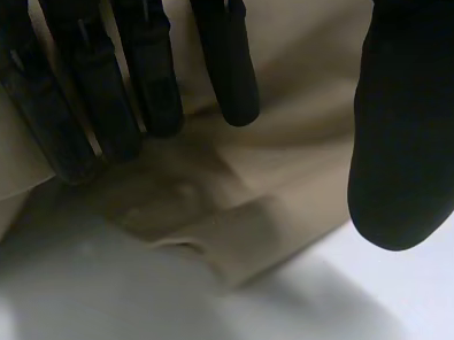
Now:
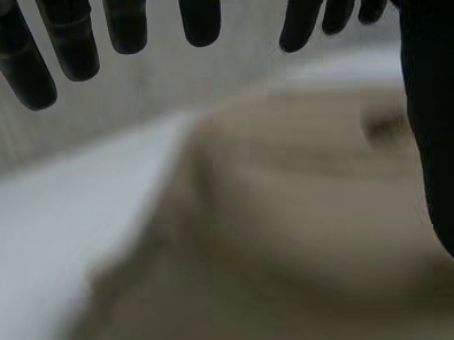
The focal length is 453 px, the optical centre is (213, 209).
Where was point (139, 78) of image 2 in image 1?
out of view
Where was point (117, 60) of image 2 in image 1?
out of view
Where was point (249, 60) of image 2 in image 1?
out of view
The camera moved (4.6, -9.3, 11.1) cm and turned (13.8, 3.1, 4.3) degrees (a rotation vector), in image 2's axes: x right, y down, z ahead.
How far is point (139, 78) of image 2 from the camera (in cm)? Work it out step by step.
Match in image 1: out of view, so can't triangulate
Depth ≈ 66.3 cm
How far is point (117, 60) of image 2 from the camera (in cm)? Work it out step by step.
Match in image 1: out of view, so can't triangulate
Depth ≈ 63.7 cm
